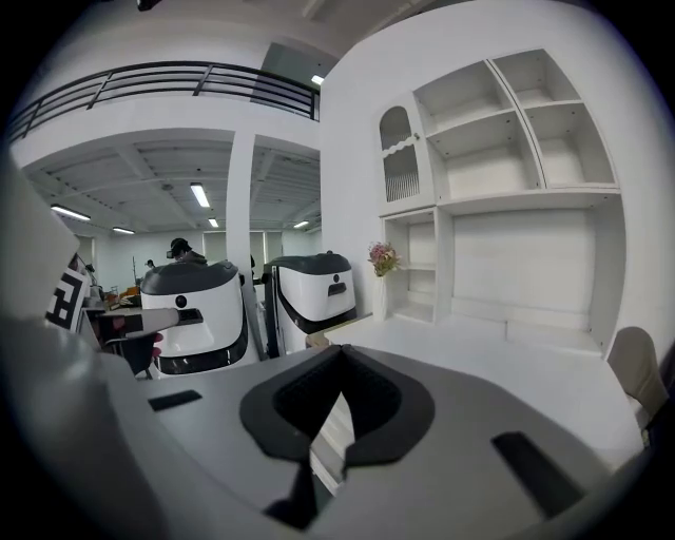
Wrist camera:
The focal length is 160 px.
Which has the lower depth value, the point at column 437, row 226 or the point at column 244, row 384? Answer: The closer one is the point at column 244, row 384.
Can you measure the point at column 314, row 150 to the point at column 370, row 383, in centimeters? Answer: ~222.0 centimeters
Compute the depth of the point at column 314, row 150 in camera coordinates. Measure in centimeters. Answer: Roughly 164.6 centimeters.
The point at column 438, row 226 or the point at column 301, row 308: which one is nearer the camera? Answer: The point at column 438, row 226 is closer to the camera.
